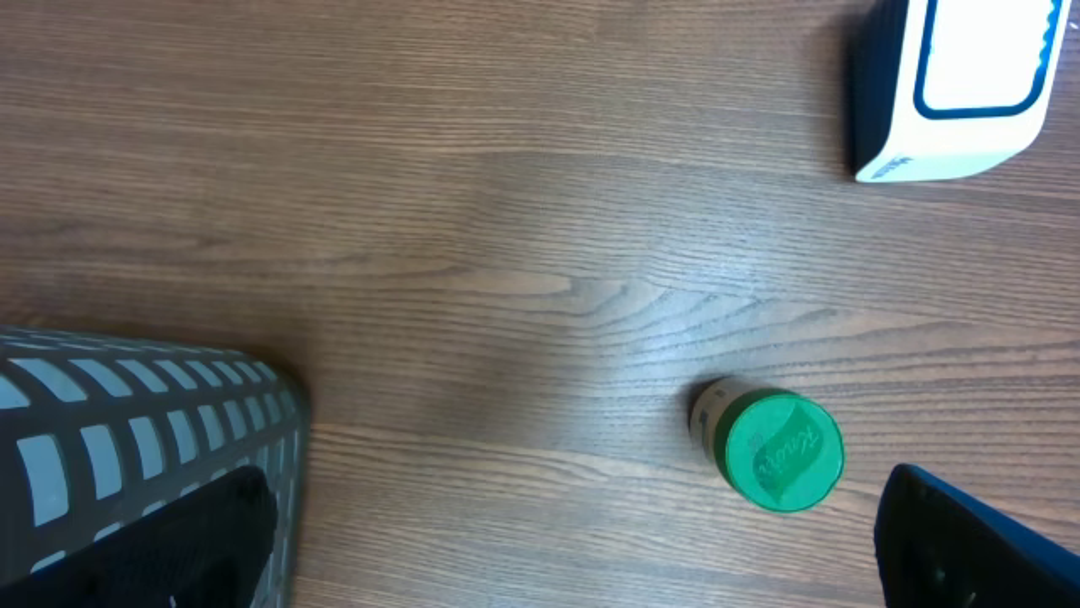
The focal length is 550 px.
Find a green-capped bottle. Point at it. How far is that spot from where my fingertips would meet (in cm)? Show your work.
Where the fingertips would meet: at (536, 500), depth ~ 9.5 cm
Green-capped bottle: at (766, 433), depth ~ 29.8 cm
Ahead = object depth - fingertip depth = 29.8 - 9.5 = 20.3 cm
Right of the fingertips ~ 12.4 cm
Down from the fingertips ~ 3.6 cm
Straight-line distance = sqrt(ahead**2 + right**2 + down**2) = sqrt(20.3**2 + 12.4**2 + 3.6**2) = 24.1 cm
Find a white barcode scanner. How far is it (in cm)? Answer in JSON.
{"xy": [954, 59], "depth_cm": 30.9}
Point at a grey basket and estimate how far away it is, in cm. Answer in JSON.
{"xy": [137, 416], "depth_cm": 20.0}
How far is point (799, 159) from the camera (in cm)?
38.4
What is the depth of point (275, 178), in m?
0.397
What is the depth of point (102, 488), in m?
0.175
